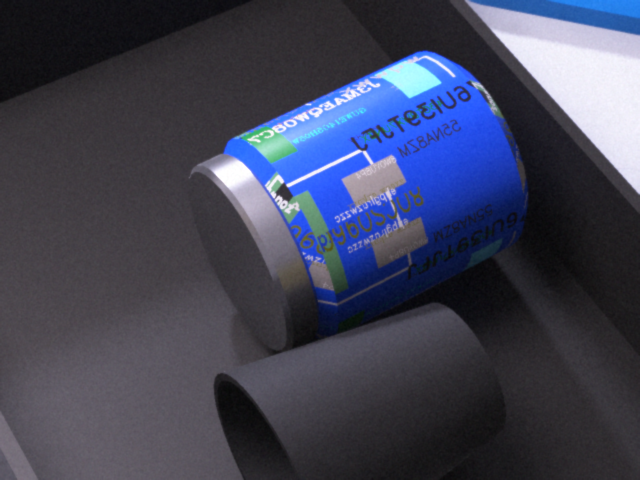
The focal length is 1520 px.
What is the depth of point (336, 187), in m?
0.573
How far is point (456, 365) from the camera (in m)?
0.552
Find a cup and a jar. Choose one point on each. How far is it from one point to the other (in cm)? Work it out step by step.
Cup: at (365, 403), depth: about 53.5 cm
Jar: at (360, 200), depth: about 57.5 cm
Gap across the image: about 7.2 cm
Depth gap = 57.5 - 53.5 = 4.0 cm
Total distance = sqrt(gap across the image^2 + depth gap^2) = sqrt(7.2^2 + 4.0^2) = 8.2 cm
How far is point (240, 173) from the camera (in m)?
0.579
